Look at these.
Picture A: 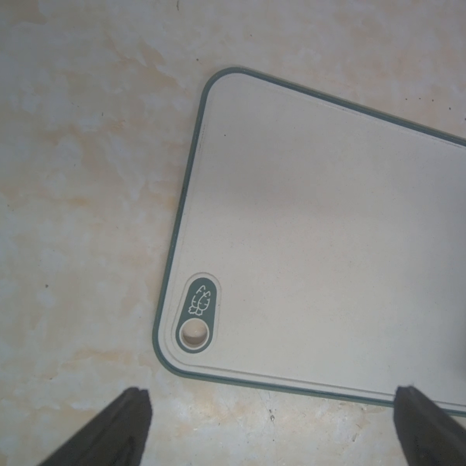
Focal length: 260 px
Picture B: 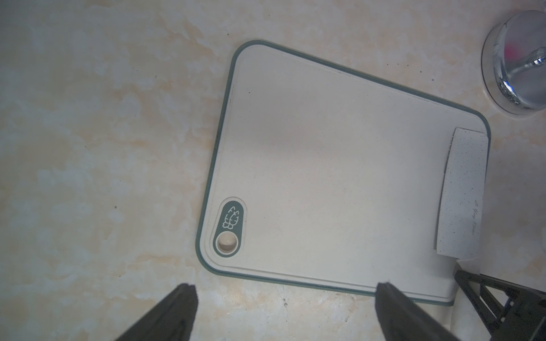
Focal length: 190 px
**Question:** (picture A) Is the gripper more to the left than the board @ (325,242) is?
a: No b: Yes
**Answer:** b: Yes

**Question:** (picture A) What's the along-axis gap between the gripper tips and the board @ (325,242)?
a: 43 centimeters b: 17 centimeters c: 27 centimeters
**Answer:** b: 17 centimeters

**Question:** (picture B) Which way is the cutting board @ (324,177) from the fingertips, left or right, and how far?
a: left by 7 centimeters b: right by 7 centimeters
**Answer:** b: right by 7 centimeters

